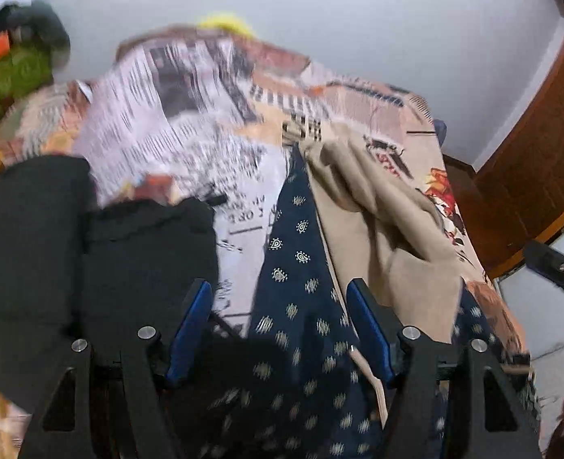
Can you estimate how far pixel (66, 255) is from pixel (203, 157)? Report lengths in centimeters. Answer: 19.0 cm.
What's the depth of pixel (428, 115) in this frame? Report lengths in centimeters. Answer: 52.4 cm.
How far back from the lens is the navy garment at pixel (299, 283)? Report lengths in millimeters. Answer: 182 mm.
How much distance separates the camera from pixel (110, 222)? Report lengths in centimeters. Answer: 20.6 cm.
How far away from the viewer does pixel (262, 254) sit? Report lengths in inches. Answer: 8.2 in.
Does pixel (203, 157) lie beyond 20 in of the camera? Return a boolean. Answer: False
